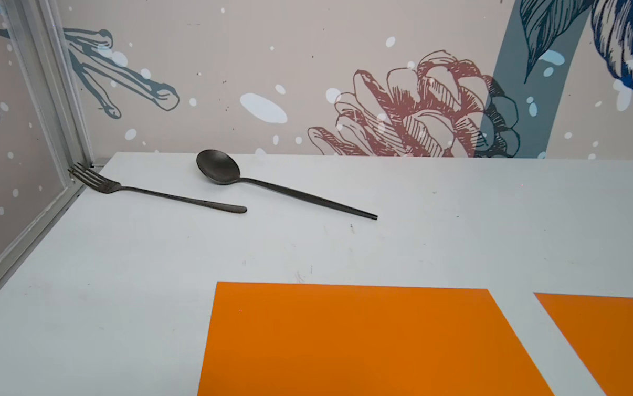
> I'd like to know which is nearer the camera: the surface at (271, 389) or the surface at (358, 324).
The surface at (271, 389).
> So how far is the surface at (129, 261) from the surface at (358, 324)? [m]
0.195 meters.
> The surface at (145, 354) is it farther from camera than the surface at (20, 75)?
No.
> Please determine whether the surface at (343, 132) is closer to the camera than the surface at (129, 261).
No.
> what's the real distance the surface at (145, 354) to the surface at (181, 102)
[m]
0.331 meters.
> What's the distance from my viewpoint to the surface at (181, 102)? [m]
0.454 meters.
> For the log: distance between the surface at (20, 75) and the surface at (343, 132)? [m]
0.404 meters.
